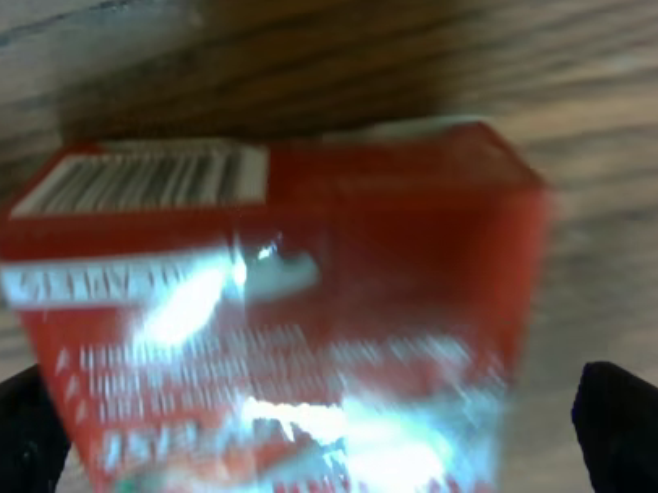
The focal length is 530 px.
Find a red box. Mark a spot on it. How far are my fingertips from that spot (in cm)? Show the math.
Where the fingertips would meet: pixel (316, 392), depth ≈ 9.5 cm
Red box: pixel (266, 291), depth ≈ 6.9 cm
Forward = object depth - fingertip depth = 6.9 - 9.5 = -2.6 cm
Right of the fingertips ≈ -0.7 cm
Down from the fingertips ≈ -2.3 cm
Straight-line distance = √(forward² + right² + down²) = √((-2.6)² + (-0.7)² + (-2.3)²) = 3.5 cm
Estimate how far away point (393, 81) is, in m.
0.090
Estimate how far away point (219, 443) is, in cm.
8.0
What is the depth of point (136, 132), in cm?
9.2
